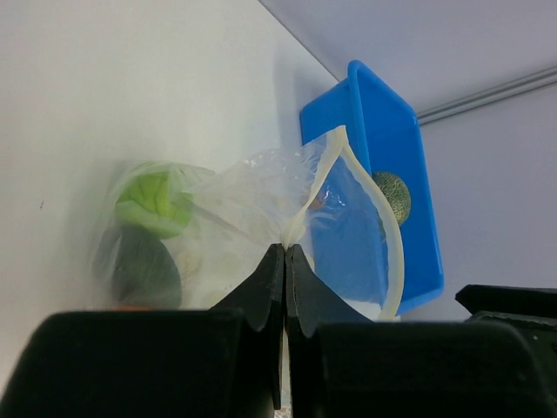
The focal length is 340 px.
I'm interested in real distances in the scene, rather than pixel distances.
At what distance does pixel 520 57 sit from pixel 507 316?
75.1 centimetres

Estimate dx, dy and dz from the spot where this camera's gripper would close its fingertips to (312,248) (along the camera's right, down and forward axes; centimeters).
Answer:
(4.6, 4.4, 40.2)

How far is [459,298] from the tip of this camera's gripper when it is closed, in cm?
13.4

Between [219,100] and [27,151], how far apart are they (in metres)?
0.240

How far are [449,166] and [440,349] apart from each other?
3.031ft

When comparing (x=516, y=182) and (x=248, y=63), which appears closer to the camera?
(x=248, y=63)

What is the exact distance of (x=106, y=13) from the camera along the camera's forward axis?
0.349m

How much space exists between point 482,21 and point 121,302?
74.9 cm

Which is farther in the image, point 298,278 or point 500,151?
point 500,151

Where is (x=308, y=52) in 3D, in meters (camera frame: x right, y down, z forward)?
(0.051, -0.311, 0.671)

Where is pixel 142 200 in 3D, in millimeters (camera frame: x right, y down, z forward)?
(-127, -8, 307)

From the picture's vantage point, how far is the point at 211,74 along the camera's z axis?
0.450 m

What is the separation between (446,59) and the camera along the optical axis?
723 millimetres

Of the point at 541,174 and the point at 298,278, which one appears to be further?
the point at 541,174

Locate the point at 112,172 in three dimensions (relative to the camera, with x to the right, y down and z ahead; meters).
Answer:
(-0.163, -0.035, 0.324)

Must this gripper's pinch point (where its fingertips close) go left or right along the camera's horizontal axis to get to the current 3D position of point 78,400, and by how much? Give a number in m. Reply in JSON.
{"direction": "left", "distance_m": 0.019}

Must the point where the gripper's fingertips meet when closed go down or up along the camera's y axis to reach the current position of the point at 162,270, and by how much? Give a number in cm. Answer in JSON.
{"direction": "down", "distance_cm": 4.0}

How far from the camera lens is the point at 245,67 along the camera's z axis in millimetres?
509

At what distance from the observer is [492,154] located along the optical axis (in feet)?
2.622

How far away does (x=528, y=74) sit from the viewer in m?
0.762

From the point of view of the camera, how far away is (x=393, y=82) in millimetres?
797

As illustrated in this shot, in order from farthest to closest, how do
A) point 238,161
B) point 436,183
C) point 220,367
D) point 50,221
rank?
point 436,183, point 238,161, point 50,221, point 220,367

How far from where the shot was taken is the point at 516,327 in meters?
0.164

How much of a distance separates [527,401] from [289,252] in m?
0.107

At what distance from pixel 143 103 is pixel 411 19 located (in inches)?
20.76

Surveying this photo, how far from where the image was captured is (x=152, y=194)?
311 millimetres

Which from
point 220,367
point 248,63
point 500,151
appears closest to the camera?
point 220,367
